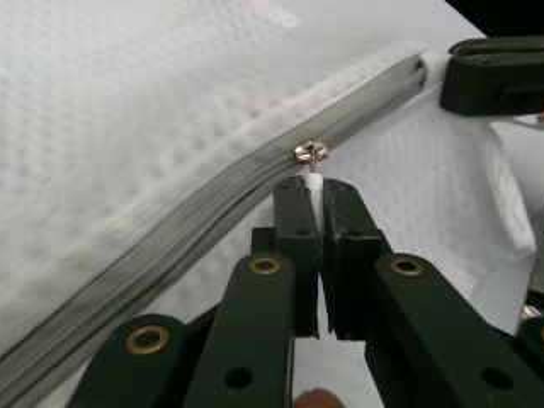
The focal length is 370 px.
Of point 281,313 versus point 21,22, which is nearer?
point 281,313

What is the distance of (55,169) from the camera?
122 mm

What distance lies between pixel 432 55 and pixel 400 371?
0.386 ft

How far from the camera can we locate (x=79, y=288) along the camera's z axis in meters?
0.100

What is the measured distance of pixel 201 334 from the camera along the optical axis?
6.5 centimetres

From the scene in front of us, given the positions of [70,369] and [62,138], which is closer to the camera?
[70,369]

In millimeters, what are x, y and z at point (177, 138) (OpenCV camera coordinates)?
(-29, -20, 116)

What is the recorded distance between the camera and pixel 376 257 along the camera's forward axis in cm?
7.7

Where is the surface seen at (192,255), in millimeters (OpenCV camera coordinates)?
(-23, 15, 110)

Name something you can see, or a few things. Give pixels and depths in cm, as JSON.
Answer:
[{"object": "metal slider", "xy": [310, 153], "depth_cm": 11.8}, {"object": "zipper", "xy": [196, 199], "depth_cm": 11.2}]

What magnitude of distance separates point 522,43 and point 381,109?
5.9 cm

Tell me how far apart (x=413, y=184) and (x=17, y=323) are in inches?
6.18

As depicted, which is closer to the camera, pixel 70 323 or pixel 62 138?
pixel 70 323

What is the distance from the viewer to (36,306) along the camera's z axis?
0.096 meters

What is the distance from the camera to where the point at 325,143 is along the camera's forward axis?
0.413 ft

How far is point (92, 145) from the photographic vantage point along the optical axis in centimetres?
12.8

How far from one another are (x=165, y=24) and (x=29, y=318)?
0.146 m

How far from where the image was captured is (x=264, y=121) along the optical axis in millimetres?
117
